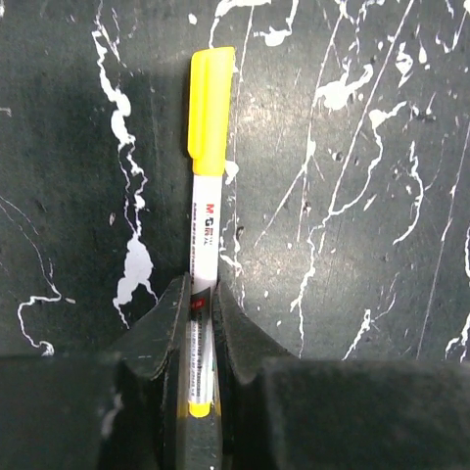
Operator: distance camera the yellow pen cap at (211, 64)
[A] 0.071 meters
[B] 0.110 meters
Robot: B
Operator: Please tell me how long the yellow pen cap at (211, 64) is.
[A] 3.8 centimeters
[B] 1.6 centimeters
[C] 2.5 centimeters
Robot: A
